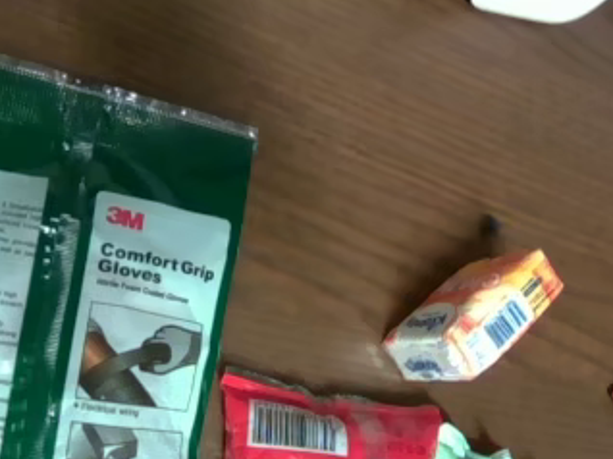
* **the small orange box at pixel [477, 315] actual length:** 86 millimeters
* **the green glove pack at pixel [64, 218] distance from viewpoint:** 253 millimeters
